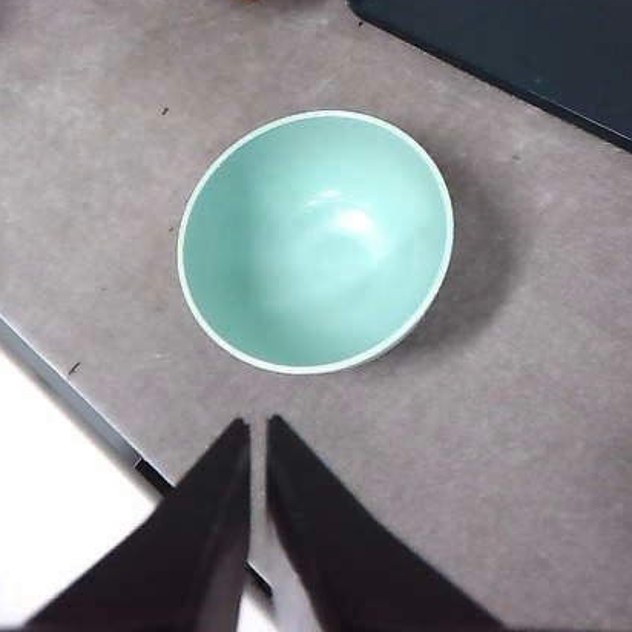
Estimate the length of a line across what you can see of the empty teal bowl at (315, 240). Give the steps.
Actual size ≈ 11.3 cm
Edges: (178, 242), (451, 242)
Size in the image = 451 - 178 = 273 px
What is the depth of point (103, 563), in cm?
7.7
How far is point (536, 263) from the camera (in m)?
0.317
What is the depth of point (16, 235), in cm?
41.5
